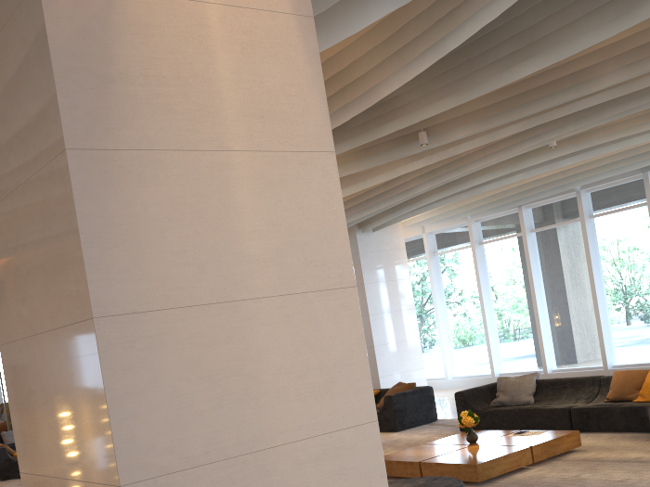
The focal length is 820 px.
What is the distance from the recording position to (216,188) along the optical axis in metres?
3.44

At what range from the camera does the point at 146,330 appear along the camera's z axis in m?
3.14

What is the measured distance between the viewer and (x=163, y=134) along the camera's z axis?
3.35m

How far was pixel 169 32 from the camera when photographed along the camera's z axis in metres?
3.45

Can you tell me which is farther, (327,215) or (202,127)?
(327,215)

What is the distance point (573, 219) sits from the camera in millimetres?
15401

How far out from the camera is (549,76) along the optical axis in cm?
781

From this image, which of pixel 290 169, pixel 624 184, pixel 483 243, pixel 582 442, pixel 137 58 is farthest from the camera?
pixel 483 243

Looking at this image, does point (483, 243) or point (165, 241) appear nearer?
point (165, 241)

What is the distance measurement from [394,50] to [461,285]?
1197 cm

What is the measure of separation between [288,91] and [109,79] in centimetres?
83

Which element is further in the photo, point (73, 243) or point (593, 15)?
point (593, 15)

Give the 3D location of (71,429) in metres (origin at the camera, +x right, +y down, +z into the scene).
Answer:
(-1.03, 0.75, 3.32)

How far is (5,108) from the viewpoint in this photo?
360cm

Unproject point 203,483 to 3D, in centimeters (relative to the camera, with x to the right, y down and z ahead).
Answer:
(-48, 94, 316)

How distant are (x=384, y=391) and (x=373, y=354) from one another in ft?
8.82

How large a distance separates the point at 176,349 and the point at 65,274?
1.68 feet

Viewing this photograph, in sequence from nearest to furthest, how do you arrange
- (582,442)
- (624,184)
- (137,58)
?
(137,58) → (582,442) → (624,184)

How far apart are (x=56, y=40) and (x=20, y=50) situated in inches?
11.8

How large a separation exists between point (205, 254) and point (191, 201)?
218 mm

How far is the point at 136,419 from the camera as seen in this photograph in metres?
3.05

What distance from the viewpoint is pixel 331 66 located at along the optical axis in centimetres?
690

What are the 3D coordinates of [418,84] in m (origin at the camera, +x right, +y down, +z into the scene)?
(0.85, -1.43, 7.65)
